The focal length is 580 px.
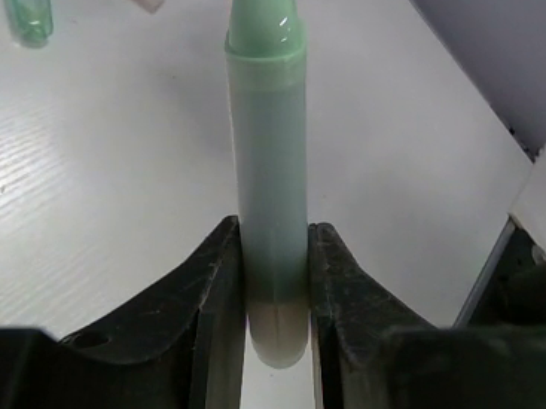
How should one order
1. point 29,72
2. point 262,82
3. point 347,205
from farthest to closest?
point 347,205 → point 29,72 → point 262,82

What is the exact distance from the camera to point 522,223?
24.07 inches

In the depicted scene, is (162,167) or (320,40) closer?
(162,167)

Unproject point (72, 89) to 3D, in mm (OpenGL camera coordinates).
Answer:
(-122, 70, -356)

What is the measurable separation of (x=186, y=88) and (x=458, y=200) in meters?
0.30

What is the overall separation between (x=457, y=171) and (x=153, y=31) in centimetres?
33.4

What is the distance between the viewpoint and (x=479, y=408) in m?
0.03

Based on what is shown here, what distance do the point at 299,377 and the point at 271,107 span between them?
68mm

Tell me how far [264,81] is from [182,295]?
0.04 m

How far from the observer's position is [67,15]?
0.38m

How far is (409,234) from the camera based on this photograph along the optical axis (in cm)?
49.6

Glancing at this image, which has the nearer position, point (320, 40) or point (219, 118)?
point (219, 118)

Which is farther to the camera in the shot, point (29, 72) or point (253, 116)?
point (29, 72)

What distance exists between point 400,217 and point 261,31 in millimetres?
416

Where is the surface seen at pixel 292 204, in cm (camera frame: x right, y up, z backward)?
(0.4, 0.0, -11.9)

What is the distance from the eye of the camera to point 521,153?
0.69 meters

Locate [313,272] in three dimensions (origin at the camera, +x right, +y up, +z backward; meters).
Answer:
(0.007, -0.012, -0.105)

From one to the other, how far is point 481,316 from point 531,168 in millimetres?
272

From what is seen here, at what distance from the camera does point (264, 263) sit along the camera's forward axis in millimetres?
125

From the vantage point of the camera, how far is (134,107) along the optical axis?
1.242 ft

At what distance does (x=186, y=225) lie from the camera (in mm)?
366

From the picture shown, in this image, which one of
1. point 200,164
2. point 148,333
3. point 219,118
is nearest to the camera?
point 148,333

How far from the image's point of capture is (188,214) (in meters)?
0.37
